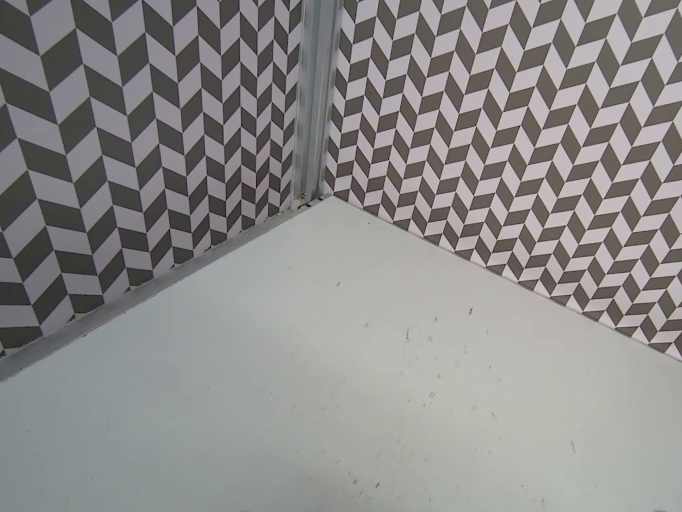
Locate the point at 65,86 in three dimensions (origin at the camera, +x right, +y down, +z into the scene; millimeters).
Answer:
(-176, -102, 338)

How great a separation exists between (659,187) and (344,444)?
0.428 metres

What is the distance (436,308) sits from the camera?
16.26 inches

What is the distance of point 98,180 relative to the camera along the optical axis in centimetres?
37.8

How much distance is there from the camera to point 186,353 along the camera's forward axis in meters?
0.324

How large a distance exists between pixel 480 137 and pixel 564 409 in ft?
1.016

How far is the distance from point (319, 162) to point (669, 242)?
467 millimetres

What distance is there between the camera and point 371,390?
1.026 feet

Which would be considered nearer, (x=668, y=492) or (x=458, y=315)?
(x=668, y=492)

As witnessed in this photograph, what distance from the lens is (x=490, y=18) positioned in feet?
1.374

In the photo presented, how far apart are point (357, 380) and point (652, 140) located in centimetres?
39.5

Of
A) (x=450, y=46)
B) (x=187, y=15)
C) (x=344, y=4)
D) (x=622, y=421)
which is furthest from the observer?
(x=344, y=4)

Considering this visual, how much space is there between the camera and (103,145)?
37.2cm

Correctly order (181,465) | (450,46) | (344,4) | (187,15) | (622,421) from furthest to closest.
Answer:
(344,4) > (450,46) > (187,15) > (622,421) > (181,465)

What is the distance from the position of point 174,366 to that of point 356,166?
1.143 feet

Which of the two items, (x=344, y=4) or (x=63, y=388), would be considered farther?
(x=344, y=4)

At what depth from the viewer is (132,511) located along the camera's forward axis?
231mm

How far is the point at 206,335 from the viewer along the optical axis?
0.341 m

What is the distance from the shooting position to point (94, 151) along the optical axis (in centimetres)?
36.7

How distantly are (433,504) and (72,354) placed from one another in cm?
26.5

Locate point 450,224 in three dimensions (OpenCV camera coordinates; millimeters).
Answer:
(154, -40, 524)

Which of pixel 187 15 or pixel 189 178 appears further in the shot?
pixel 189 178

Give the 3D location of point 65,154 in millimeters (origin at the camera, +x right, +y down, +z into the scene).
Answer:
(-188, -63, 352)
